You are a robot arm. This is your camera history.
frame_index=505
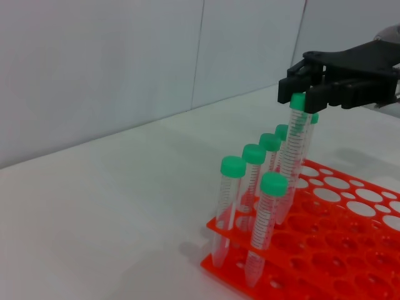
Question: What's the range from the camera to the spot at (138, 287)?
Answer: approximately 338 mm

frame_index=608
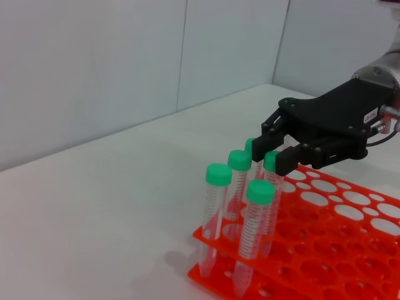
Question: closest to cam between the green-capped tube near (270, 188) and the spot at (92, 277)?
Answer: the green-capped tube near (270, 188)

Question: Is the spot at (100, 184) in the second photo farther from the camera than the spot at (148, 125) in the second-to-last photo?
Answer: no

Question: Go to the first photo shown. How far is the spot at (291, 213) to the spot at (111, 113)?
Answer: approximately 333 mm

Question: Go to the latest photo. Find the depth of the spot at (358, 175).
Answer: approximately 590 mm

